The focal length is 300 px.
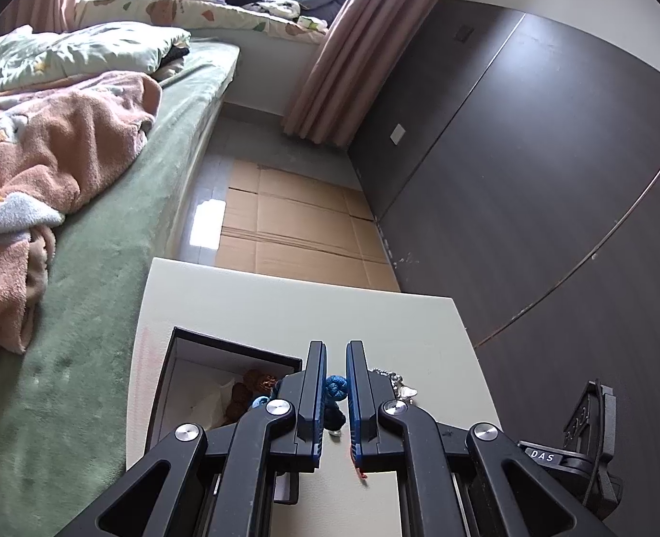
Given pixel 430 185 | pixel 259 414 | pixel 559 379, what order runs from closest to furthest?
1. pixel 259 414
2. pixel 559 379
3. pixel 430 185

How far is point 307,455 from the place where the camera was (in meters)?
0.066

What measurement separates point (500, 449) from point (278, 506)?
21.7 centimetres

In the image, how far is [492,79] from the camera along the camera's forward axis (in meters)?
0.783

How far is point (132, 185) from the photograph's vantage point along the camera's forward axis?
33.4cm

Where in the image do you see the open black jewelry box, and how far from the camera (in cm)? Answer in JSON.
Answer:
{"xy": [217, 372], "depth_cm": 23.7}

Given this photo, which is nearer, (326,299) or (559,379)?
(326,299)

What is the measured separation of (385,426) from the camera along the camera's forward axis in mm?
76

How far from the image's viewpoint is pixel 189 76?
658 millimetres

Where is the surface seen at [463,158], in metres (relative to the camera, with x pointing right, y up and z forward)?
(0.467, 0.390, 0.915)

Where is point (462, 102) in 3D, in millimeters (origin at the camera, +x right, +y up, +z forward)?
(507, 641, 924)

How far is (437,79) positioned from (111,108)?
1.264m

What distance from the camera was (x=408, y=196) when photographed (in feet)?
3.870

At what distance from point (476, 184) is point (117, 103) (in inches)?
38.49

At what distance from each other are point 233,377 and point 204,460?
184 millimetres

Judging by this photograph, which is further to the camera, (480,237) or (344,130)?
(344,130)

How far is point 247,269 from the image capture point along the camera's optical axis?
90.3 cm

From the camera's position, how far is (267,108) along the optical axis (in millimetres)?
1520
